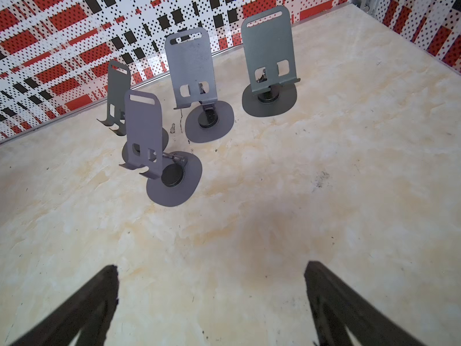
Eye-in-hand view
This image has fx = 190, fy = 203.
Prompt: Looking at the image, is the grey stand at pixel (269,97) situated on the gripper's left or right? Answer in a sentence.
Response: With the gripper as reference, the grey stand at pixel (269,97) sits to the right.

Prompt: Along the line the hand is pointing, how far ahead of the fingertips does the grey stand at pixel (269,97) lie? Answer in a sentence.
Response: Along where the gripper points, the separation between its tips and the grey stand at pixel (269,97) is 24.6 centimetres.

